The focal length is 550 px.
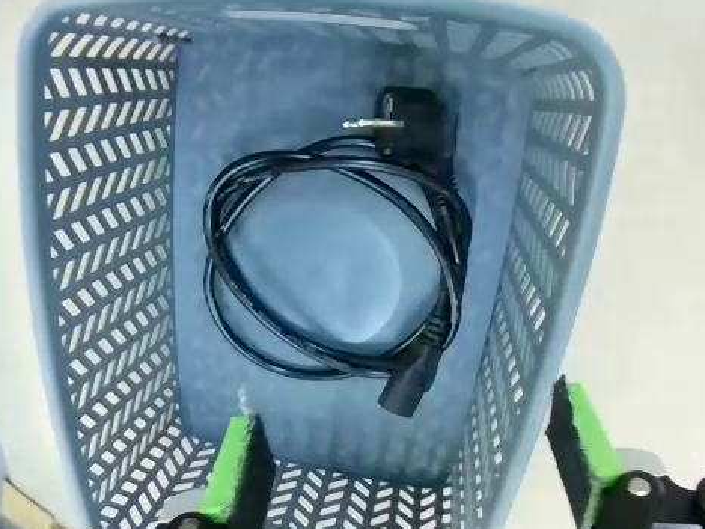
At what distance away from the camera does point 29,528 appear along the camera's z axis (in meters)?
2.004

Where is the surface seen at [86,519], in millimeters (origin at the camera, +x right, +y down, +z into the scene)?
(-158, 151, 274)

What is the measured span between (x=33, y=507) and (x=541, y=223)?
2.478m

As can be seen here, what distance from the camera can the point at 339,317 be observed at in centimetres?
33.4

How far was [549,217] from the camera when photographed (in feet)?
0.700

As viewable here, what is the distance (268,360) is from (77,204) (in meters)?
0.164

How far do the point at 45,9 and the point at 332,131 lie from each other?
0.543 ft

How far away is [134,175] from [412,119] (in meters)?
0.150

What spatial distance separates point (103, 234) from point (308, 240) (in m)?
0.118

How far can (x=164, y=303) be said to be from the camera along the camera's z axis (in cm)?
34.0

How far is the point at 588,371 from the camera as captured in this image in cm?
31.9

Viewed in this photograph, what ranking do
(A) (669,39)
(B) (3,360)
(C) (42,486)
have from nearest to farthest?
(A) (669,39)
(B) (3,360)
(C) (42,486)

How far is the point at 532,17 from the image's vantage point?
150mm

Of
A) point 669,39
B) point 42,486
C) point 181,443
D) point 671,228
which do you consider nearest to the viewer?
point 669,39

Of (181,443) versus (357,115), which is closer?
(357,115)

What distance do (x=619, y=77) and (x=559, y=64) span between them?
0.146 ft

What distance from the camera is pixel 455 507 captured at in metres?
0.317

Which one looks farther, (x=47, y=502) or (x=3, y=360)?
(x=47, y=502)

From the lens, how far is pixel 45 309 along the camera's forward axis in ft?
0.741

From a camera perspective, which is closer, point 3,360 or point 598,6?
point 598,6

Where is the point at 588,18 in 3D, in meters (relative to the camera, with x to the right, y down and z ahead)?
(0.126, -0.131, 0.253)

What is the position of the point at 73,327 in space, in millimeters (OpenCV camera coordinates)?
(-140, 31, 248)

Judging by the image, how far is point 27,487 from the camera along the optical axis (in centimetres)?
191.1
